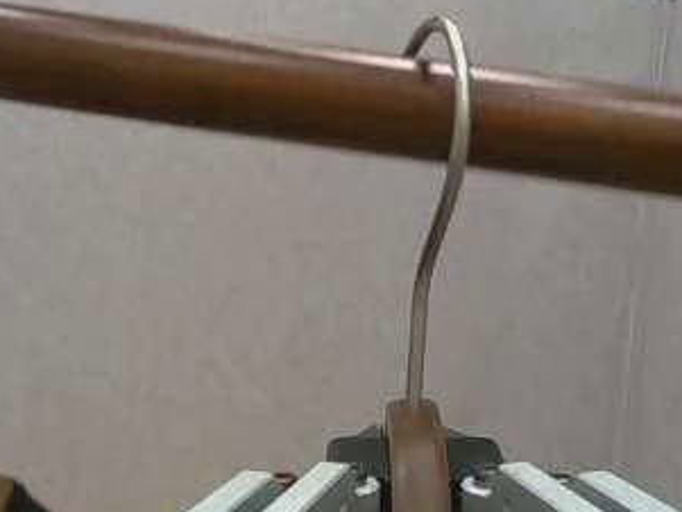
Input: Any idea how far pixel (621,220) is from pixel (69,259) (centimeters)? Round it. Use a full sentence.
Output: A string stretched from pixel (621,220) to pixel (69,259) would measure 126 cm.
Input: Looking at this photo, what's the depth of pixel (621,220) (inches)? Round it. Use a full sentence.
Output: Pixel (621,220) appears at a camera distance of 83 in.
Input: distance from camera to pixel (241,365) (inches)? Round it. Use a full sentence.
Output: Seen from the camera, pixel (241,365) lies at a depth of 76 in.
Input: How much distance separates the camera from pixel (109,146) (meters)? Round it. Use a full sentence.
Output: Pixel (109,146) lies at roughly 1.85 m from the camera.
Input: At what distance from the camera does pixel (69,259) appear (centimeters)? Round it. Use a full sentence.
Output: From the lens, pixel (69,259) is about 184 cm away.
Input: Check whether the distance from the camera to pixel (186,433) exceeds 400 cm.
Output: no
